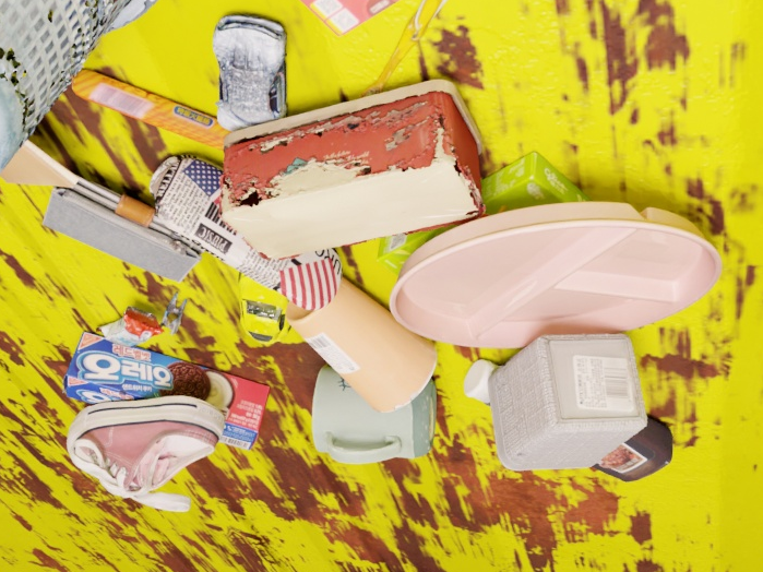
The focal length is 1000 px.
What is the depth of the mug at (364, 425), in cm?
93.2
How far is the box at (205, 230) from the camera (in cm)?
77.1
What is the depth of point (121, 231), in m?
0.809
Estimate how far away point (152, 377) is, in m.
1.010
